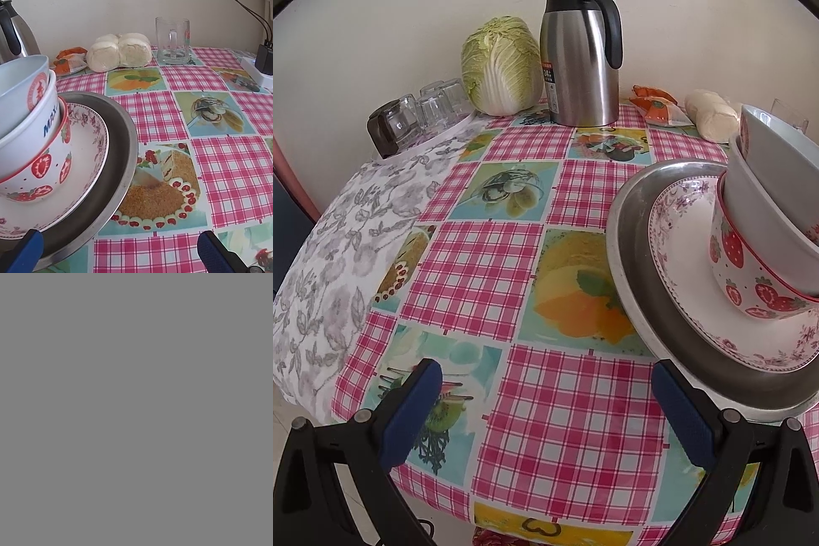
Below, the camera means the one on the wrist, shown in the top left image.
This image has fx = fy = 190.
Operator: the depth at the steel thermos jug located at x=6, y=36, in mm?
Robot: It's roughly 279 mm from the lens.
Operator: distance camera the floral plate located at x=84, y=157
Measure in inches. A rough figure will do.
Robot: Around 7 in.
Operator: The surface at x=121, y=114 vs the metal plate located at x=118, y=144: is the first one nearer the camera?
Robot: no
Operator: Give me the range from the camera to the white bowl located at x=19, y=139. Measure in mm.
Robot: Approximately 94 mm.
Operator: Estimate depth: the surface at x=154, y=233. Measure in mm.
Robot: Roughly 160 mm from the viewpoint.
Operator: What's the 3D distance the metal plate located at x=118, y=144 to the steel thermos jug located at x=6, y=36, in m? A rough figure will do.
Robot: About 0.36 m apart.
